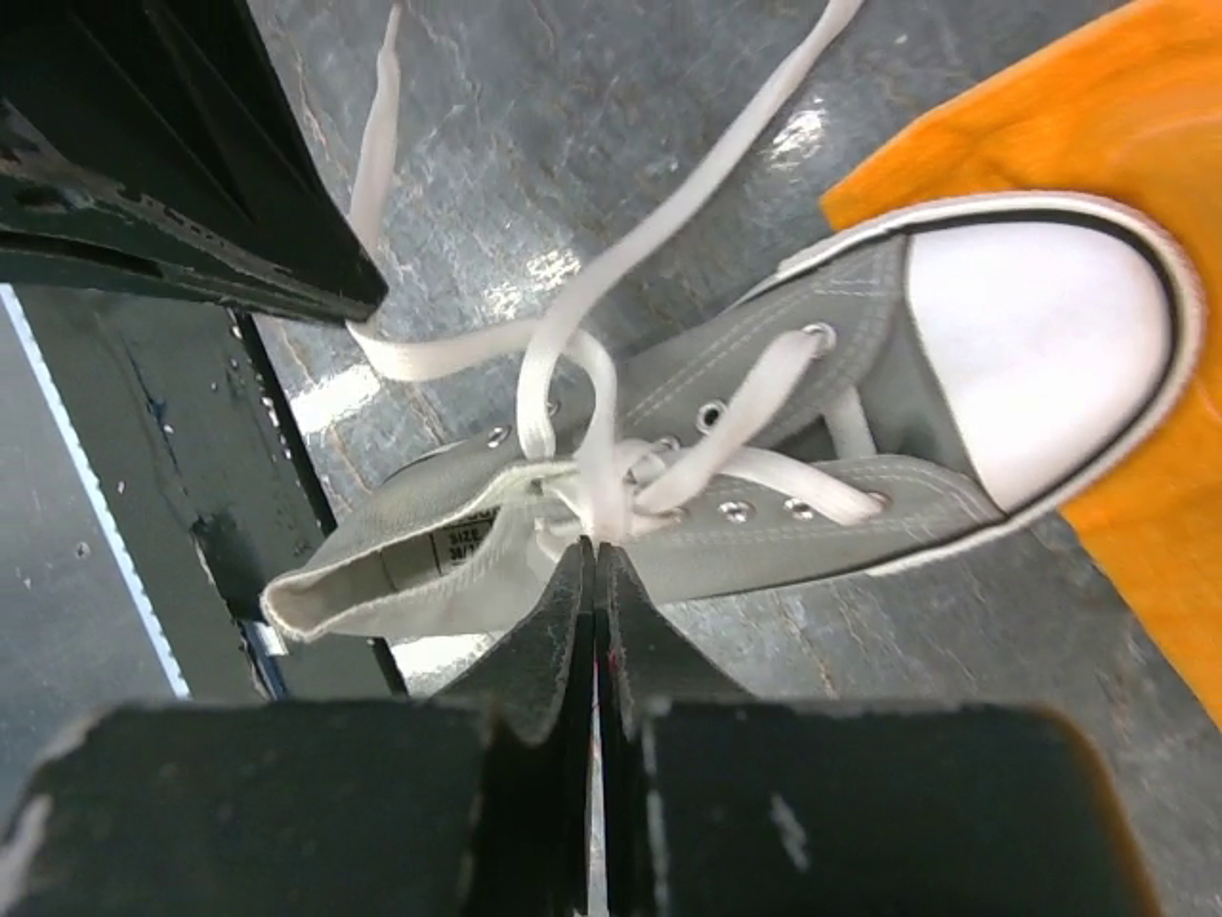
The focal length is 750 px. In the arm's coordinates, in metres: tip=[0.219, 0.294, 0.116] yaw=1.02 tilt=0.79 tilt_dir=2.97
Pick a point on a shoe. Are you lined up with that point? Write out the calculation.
Shoe: pixel (948, 363)
Spot straight below the gripper: (654, 523)
Offset right in the picture ≈ 0.067 m
Offset up in the picture ≈ 0.039 m
Picture right, in the arm's axes = (cos(yaw), sin(yaw)) = (cos(1.02), sin(1.02)) = (0.523, 0.852)
Picture up, in the arm's axes = (-sin(yaw), cos(yaw)) = (-0.852, 0.523)
Move = offset right × picture right + offset up × picture up = 0.067 × (0.523, 0.852) + 0.039 × (-0.852, 0.523) = (0.002, 0.077) m
Goal = tip + move = (0.219, 0.294) + (0.002, 0.077) = (0.221, 0.371) m
Distance to move = √(0.002² + 0.077²) = 0.077 m
Lined up (within 0.02 m)? 0.077 ≥ 0.02, so no
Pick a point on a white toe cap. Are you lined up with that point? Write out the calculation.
White toe cap: pixel (1041, 316)
Spot straight below the gripper: (654, 523)
Offset right in the picture ≈ 0.085 m
Offset up in the picture ≈ 0.050 m
Picture right, in the arm's axes = (cos(yaw), sin(yaw)) = (cos(1.02), sin(1.02)) = (0.523, 0.852)
Picture up, in the arm's axes = (-sin(yaw), cos(yaw)) = (-0.852, 0.523)
Move = offset right × picture right + offset up × picture up = 0.085 × (0.523, 0.852) + 0.050 × (-0.852, 0.523) = (0.002, 0.099) m
Goal = tip + move = (0.219, 0.294) + (0.002, 0.099) = (0.221, 0.393) m
Distance to move = √(0.002² + 0.099²) = 0.099 m
Lined up (within 0.02 m)? 0.099 ≥ 0.02, so no
